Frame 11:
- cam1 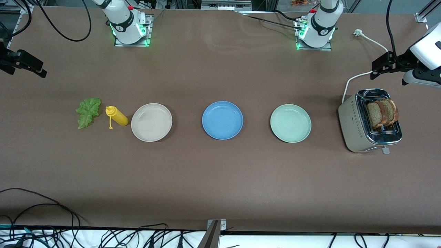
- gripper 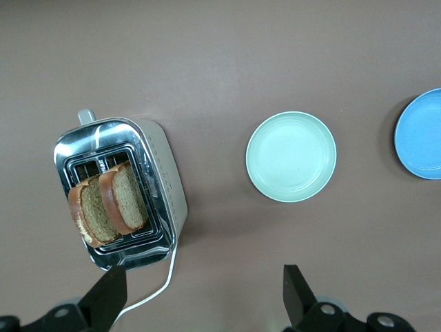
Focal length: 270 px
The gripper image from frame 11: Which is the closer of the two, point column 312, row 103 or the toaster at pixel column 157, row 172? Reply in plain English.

That would be the toaster at pixel column 157, row 172.

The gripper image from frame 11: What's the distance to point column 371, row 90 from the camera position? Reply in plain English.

581 mm or so.

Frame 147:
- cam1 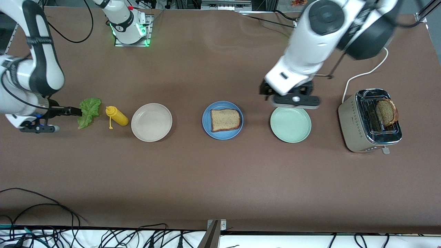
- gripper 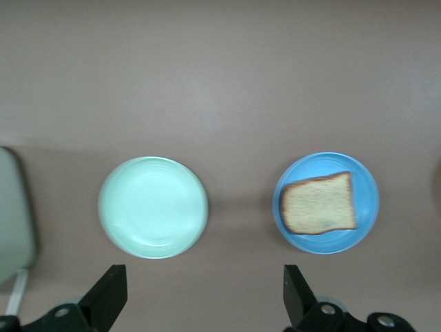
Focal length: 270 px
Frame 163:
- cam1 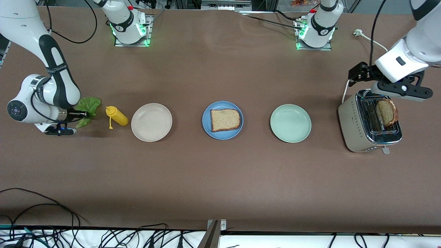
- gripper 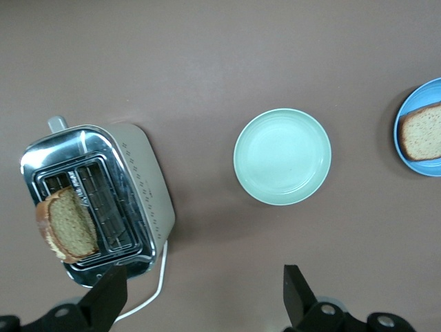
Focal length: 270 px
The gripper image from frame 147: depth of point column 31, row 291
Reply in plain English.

Roughly 551 mm from the viewpoint.

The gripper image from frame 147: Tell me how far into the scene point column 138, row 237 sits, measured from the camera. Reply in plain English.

I'd estimate 531 mm.

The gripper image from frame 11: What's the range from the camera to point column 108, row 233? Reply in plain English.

About 426 mm.

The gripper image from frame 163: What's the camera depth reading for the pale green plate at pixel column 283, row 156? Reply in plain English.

Its depth is about 559 mm.

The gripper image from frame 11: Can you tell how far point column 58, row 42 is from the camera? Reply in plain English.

Close to 556 mm.

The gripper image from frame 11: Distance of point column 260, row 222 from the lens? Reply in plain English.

Depth: 627 mm.

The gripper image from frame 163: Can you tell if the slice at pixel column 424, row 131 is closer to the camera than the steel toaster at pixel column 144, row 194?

no

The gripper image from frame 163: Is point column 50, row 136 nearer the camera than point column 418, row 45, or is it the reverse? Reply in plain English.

I'd say point column 50, row 136.

